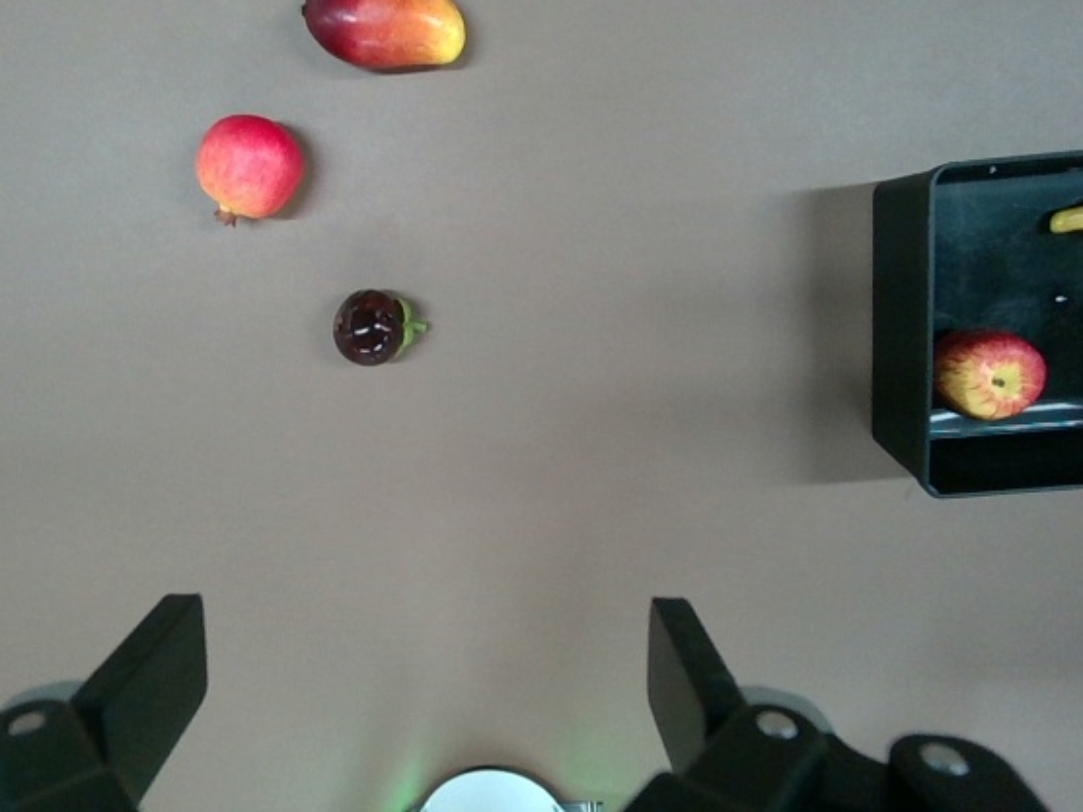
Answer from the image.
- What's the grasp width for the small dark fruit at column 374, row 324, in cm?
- Somewhere near 7 centimeters.
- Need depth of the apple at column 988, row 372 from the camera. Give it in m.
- It's 0.56 meters away.
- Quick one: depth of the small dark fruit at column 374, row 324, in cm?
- Estimated at 60 centimeters.
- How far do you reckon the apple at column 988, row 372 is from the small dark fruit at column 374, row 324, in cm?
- About 47 centimeters.
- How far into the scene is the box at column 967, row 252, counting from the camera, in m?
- Somewhere near 0.61 meters.
